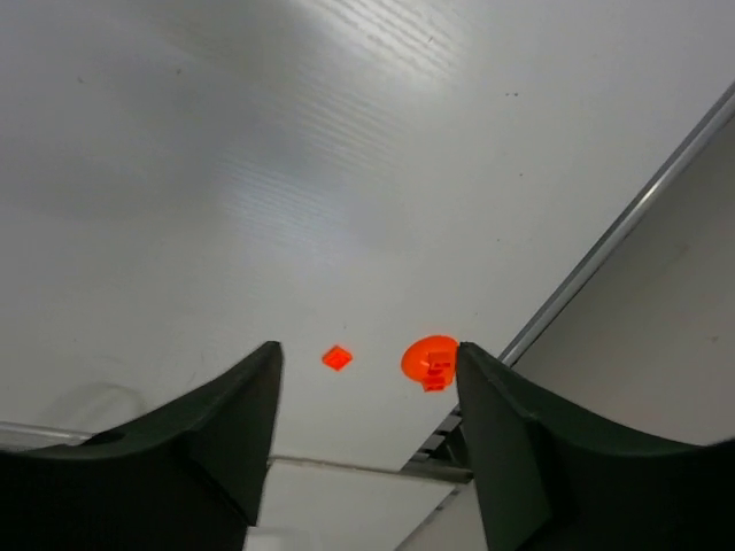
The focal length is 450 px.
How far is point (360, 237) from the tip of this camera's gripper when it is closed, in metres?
0.132

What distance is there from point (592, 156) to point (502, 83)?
0.268 ft

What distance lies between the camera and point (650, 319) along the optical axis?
1.128 ft

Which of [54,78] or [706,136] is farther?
[706,136]

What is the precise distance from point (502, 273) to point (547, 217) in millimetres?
48

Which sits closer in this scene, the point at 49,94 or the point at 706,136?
the point at 49,94

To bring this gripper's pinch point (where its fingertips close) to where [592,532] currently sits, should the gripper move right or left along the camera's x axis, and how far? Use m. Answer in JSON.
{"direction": "right", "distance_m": 0.031}

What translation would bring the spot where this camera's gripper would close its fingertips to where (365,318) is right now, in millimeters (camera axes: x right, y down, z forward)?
(-4, 4, 162)

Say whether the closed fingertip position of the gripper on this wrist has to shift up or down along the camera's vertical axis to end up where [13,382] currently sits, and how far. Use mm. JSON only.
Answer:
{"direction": "down", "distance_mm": 41}

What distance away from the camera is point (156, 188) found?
22.8 cm

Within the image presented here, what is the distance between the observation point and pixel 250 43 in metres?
0.200

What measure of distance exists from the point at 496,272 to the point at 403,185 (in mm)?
100

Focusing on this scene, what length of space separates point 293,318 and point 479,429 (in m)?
0.206

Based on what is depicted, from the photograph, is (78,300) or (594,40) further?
(78,300)

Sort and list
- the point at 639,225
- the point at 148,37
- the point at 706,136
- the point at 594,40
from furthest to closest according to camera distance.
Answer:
the point at 639,225 > the point at 706,136 > the point at 594,40 > the point at 148,37

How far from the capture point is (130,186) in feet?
0.737

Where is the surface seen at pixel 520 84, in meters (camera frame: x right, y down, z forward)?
(0.077, -0.105, 0.239)

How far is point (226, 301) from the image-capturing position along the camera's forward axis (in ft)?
0.909

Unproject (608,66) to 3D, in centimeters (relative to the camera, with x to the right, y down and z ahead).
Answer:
(12.7, -11.8, 24.4)

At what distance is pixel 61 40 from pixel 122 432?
18.8cm

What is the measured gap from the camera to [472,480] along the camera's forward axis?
1.501 feet

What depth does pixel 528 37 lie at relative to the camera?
0.226 meters

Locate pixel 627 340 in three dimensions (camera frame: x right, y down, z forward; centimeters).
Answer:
(20.0, 4.7, 35.6)

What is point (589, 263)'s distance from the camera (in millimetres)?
330

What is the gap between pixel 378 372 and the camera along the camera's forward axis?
1.133 ft

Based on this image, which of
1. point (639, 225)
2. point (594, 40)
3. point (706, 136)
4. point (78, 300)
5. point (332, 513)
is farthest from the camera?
point (332, 513)

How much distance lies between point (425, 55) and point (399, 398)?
0.255 m
